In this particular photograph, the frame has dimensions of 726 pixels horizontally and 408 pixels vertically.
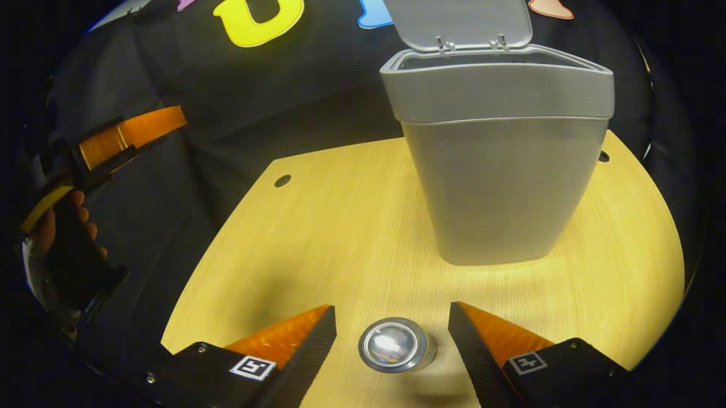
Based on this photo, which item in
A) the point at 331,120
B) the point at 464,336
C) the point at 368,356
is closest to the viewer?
the point at 464,336

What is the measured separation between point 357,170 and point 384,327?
421 millimetres

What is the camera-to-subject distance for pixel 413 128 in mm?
162

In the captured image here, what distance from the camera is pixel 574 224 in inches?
10.37

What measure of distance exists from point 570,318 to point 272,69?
2.807 ft

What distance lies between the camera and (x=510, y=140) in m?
0.139

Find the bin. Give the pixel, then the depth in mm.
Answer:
(504, 174), 165 mm

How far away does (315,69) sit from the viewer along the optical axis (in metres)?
0.513

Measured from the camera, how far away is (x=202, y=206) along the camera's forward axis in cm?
87.0

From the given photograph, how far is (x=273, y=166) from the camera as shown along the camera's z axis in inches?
28.46

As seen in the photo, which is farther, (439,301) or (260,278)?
(260,278)

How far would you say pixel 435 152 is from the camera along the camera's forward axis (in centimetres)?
17.2

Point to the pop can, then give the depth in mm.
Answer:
(395, 345), 158 mm

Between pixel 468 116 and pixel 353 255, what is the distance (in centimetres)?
29.7

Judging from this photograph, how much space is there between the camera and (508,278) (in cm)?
25.3

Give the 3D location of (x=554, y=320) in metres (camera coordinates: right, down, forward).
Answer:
(0.229, 0.166, 0.181)

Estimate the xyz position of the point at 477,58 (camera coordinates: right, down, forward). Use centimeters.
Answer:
(14.2, -22.3, 22.7)

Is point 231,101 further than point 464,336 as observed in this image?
Yes

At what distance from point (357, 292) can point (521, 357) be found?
0.280 metres
